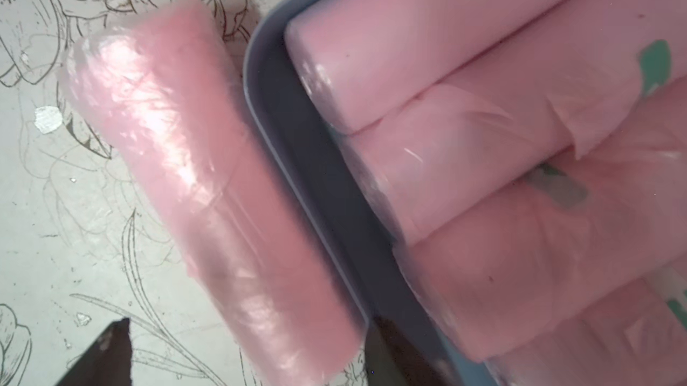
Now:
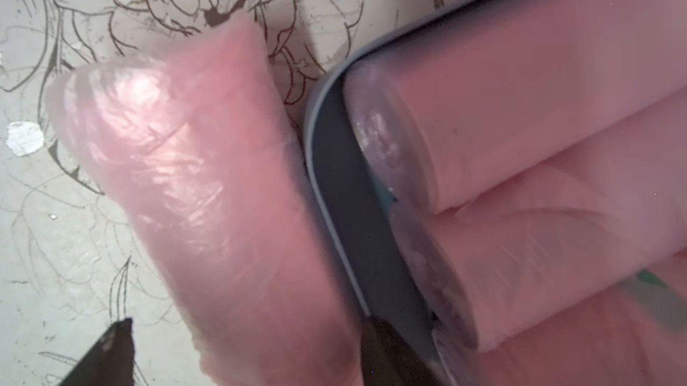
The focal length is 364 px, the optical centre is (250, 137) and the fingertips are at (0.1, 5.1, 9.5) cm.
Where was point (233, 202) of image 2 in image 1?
[190, 127]
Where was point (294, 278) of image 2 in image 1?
[243, 185]
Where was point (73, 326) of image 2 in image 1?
[95, 271]
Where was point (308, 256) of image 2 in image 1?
[254, 168]
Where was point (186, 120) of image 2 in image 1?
[150, 69]
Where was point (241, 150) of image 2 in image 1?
[192, 88]
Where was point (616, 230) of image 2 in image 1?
[505, 127]
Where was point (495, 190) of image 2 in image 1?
[404, 108]
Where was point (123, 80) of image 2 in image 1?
[104, 45]
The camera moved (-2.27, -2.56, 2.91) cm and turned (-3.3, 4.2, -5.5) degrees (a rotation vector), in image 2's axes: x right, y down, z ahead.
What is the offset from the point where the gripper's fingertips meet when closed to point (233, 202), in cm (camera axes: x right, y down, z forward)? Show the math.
Same point in image 1: (190, 127)
Lens distortion: small
Without the rotation = (190, 127) rotated by (3.3, -4.2, 5.5) degrees = (164, 99)
Disparity in y = 99 - 202 = -103 px
Pixels from centre = 99 - 137 = -38 px
Depth = (focal length · move down - pixels from centre · move ahead) / disparity = (364 · (-2.56) - (-38) · 2.91) / (-103) = (-931.84 - (-110.58)) / (-103) = -821.26 / (-103) = 8.0 cm
Right of the camera = (x - centre x) · depth / focal length = (233 - 250) · 8.0 / 364 = -0.4 cm
Down from the camera = (y - centre y) · depth / focal length = (202 - 137) · 8.0 / 364 = 1.4 cm
Offset = (right, down, depth) - fingertips = (-0.4, 1.4, 8.0) - (0.1, 5.1, 9.5) = (-0.5, -3.7, -1.5) cm
Between the fingers? no
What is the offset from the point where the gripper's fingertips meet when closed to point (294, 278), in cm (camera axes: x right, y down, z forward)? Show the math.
Same point in image 1: (243, 185)
Lens distortion: small
Without the rotation = (243, 185) rotated by (3.3, -4.2, 5.5) degrees = (213, 162)
Disparity in y = 162 - 278 = -116 px
Pixels from centre = 162 - 137 = 25 px
Depth = (focal length · move down - pixels from centre · move ahead) / disparity = (364 · (-2.56) - 25 · 2.91) / (-116) = (-931.84 - 72.75) / (-116) = -1004.59 / (-116) = 8.7 cm
Right of the camera ≈ 1.0 cm
Down from the camera ≈ 3.1 cm
Offset = (right, down, depth) - fingertips = (1.0, 3.1, 8.7) - (0.1, 5.1, 9.5) = (0.9, -2.0, -0.8) cm
Between the fingers? no
